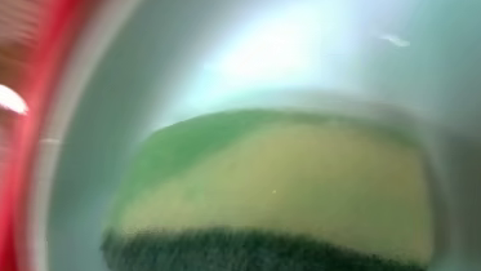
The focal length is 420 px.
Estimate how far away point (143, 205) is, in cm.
9.2
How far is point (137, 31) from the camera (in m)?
0.08
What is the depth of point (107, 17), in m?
0.08
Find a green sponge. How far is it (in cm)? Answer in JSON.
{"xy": [274, 204], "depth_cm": 8.6}
